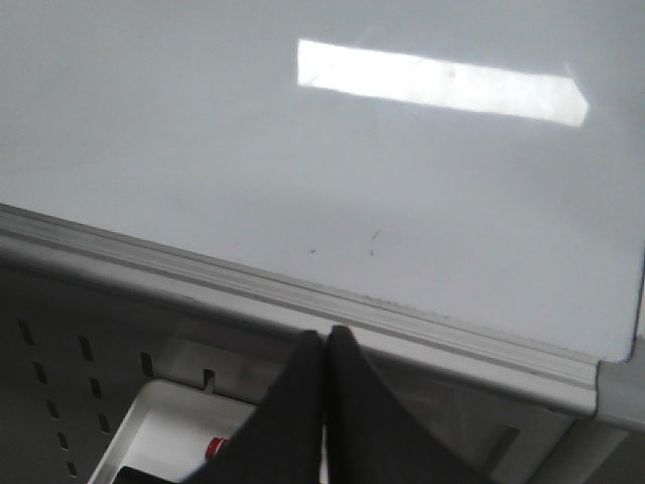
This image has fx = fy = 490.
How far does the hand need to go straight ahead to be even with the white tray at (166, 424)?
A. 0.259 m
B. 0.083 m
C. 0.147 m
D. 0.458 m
C.
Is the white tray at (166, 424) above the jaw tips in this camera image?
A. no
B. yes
A.
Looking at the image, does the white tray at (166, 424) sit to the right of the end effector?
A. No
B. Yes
A.
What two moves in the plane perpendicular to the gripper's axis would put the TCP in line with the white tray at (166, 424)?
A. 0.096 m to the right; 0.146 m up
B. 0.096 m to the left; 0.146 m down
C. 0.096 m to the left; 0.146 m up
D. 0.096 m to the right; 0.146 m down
B.
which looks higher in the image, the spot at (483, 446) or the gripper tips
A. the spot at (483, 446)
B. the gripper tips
B.
